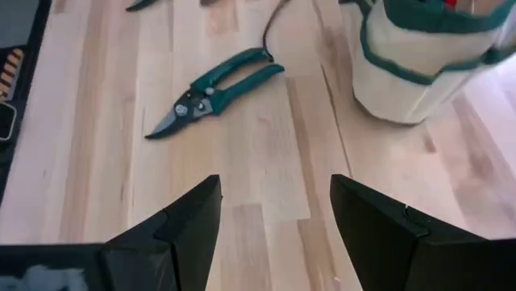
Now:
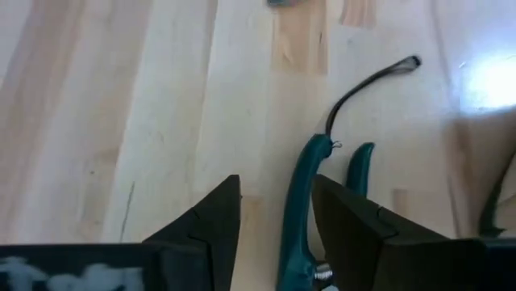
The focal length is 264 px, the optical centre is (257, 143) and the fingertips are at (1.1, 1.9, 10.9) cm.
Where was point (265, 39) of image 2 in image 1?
[202, 24]
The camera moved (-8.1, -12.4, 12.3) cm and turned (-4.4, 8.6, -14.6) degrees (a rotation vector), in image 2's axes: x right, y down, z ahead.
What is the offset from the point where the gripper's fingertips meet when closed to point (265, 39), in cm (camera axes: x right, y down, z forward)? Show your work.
Match in image 1: (202, 24)
Lens distortion: small
Without the rotation = (202, 24) rotated by (4.4, -8.6, 14.6) degrees = (194, -22)
Disparity in x = 194 - 265 = -71 px
Pixels from centre = 194 - 257 = -63 px
Depth = (focal length * move right - pixels from centre * move ahead) / disparity = (264 * (-8.1) - (-63) * 12.3) / (-71) = (-2138.4 - (-774.9)) / (-71) = -1363.5 / (-71) = 19.2 cm
Right of the camera = (x - centre x) * depth / focal length = (265 - 257) * 19.2 / 264 = 0.6 cm
Down from the camera = (y - centre y) * depth / focal length = (39 - 143) * 19.2 / 264 = -7.6 cm
Offset = (right, down, depth) - fingertips = (0.6, -7.6, 19.2) - (1.1, 1.9, 10.9) = (-0.5, -9.5, 8.3) cm
Between the fingers? no
